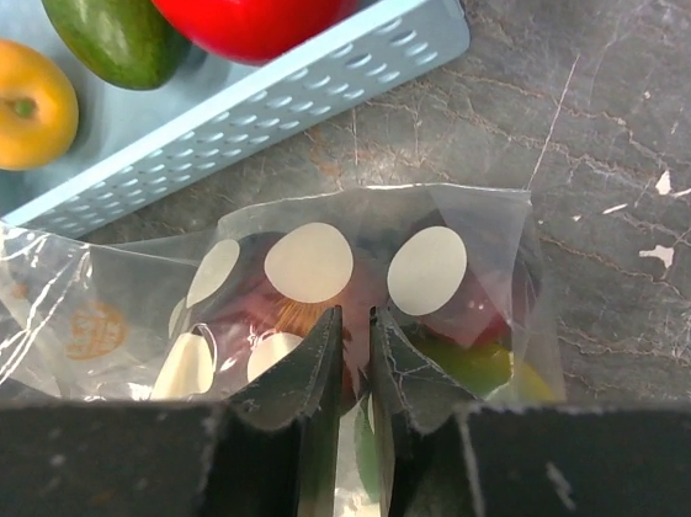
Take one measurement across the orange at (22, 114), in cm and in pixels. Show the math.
Actual span ≈ 5.8 cm
Opposite edges: (22, 44), (22, 169)
Span in pixels = 169 - 44 = 125 px
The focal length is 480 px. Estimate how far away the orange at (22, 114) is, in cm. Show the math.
Depth = focal length · actual span / span in pixels = 480 · 5.8 / 125 = 22.3 cm
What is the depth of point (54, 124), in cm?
23.5
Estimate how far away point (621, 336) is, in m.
0.18
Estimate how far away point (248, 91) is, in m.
0.13
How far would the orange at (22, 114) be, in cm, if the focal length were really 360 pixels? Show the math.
Depth = focal length · actual span / span in pixels = 360 · 5.8 / 125 = 16.7 cm
